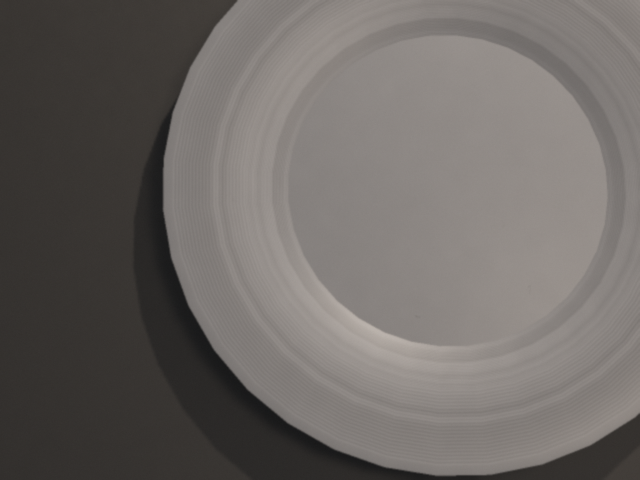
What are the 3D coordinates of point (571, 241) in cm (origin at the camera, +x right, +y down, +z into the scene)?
(8.7, 0.1, 33.7)

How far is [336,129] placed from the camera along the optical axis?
344 millimetres

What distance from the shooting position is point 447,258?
1.102 feet

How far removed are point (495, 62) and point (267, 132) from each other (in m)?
0.086

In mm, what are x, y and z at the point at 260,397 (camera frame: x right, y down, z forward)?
(-20, 52, 318)

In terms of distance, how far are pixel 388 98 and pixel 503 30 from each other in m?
0.048

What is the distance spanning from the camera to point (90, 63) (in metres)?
0.353

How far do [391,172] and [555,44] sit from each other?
7.5 centimetres

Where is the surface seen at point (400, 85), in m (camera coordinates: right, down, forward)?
(0.029, -0.055, 0.347)

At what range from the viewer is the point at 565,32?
344mm

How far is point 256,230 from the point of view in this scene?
333 mm

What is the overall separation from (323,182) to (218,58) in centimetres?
5.7

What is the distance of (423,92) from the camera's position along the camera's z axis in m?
0.347

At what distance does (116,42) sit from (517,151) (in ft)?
0.494

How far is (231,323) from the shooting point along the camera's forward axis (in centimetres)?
32.3

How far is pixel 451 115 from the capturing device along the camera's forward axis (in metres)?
0.345

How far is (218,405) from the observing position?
1.088ft

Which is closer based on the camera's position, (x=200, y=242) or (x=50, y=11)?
(x=200, y=242)

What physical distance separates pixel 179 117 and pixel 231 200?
0.034 m

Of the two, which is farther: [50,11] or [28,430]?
[50,11]
